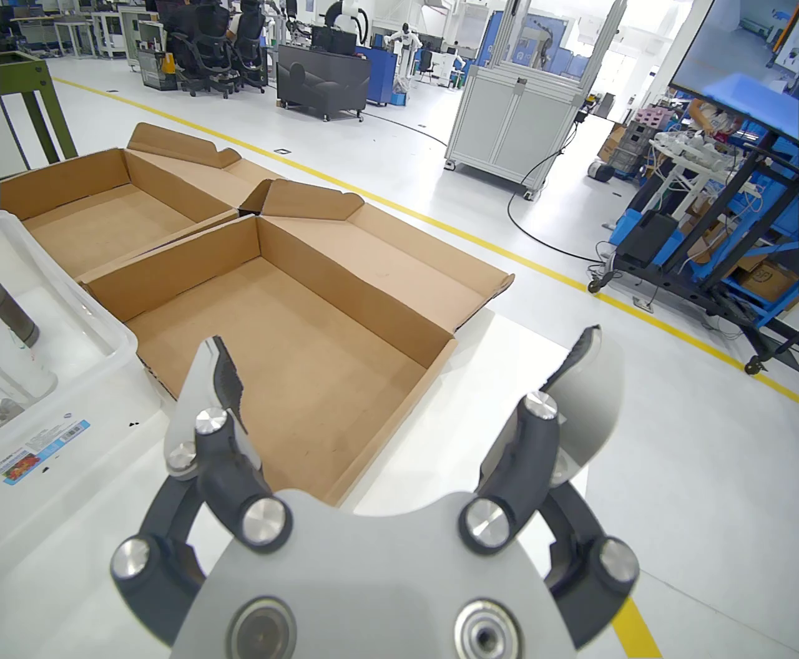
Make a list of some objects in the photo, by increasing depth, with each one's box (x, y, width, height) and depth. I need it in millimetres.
open cardboard box: [84, 180, 429, 324]; 407 mm
open cardboard box: [0, 149, 239, 131]; 465 mm
black rolling stand: [277, 44, 94, 77]; 3145 mm
black office chair: [170, 0, 68, 99]; 3303 mm
black office chair: [233, 2, 35, 92]; 3662 mm
blue cabinet: [356, 46, 41, 58]; 4033 mm
white humanoid robot: [386, 22, 36, 72]; 5231 mm
black office chair: [419, 49, 15, 35]; 5913 mm

